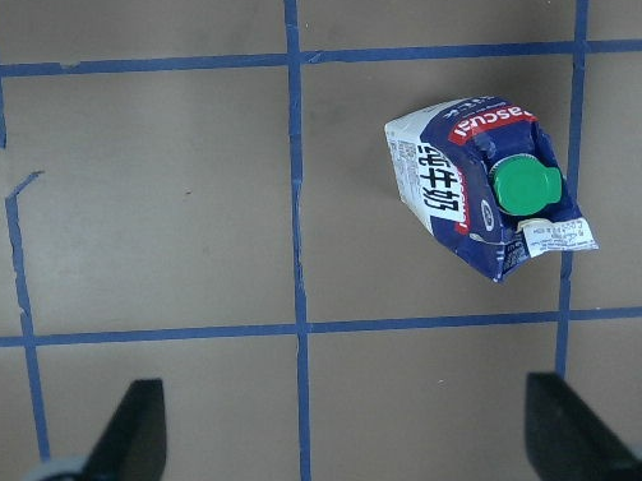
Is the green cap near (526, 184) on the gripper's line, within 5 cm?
no
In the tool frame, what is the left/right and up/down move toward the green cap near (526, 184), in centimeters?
Right by 10.9 cm, up by 3.5 cm.
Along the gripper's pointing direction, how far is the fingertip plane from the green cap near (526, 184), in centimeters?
About 15.9 cm.
